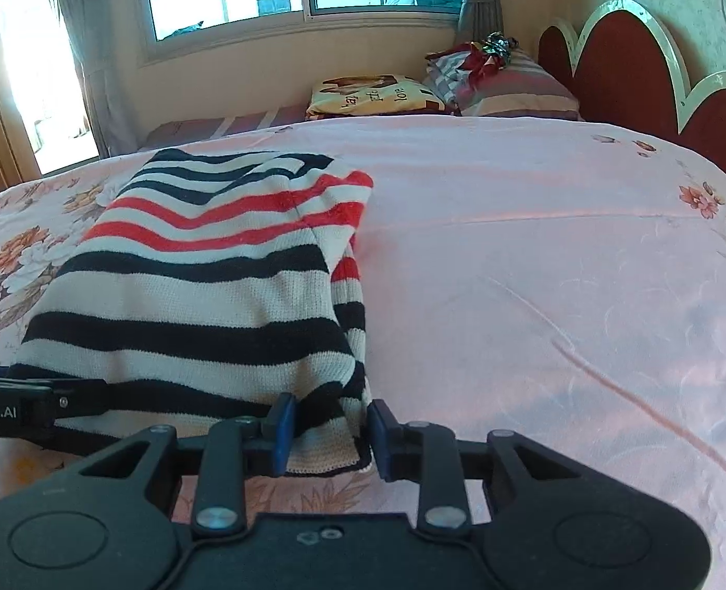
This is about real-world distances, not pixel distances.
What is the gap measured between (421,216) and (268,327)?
0.17 meters

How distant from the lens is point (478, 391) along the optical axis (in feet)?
0.58

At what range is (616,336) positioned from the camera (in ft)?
0.64

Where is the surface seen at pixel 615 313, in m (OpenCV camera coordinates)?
(0.162, 0.009, 0.210)

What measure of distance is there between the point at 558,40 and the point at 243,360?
1.93m

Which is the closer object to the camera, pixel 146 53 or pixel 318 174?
pixel 318 174

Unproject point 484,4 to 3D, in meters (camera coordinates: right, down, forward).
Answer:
(0.595, -1.363, 1.380)

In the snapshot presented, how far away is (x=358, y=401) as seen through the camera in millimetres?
135

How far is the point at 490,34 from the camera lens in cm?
147.5

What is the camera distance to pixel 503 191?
32.7 cm

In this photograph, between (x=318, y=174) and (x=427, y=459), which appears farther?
(x=318, y=174)

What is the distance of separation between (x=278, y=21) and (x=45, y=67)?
2664 millimetres

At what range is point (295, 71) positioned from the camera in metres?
1.62

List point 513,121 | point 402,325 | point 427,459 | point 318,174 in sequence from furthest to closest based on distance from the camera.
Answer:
point 513,121
point 318,174
point 402,325
point 427,459

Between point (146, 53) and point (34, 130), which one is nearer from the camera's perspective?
point (146, 53)

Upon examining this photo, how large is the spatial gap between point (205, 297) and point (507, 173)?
30.8 cm

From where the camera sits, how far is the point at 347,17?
1.50 meters

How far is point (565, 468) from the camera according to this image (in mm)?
70

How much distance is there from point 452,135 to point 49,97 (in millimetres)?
3989

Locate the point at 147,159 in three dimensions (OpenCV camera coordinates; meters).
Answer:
(-0.294, -0.192, 0.454)

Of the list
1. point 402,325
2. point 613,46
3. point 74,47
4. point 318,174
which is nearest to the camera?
point 402,325

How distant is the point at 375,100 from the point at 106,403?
50.93 inches

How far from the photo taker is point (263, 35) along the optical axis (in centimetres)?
150.9
